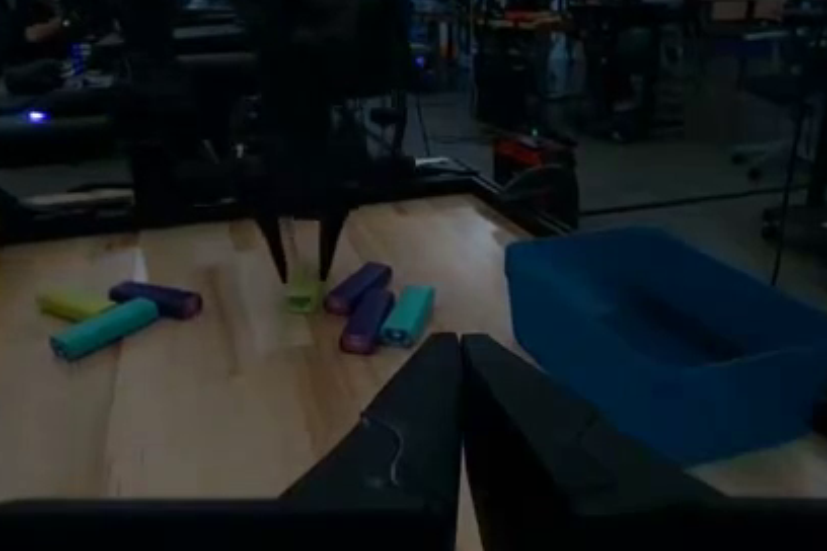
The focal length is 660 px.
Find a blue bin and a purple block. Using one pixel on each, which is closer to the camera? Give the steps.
Blue bin: at (682, 345), depth ≈ 45.1 cm
Purple block: at (371, 278), depth ≈ 54.5 cm
Comparison: 45.1 < 54.5
Closer to the camera: blue bin
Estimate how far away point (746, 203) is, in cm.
346.3
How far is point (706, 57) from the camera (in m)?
4.598
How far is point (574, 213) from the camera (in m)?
0.757
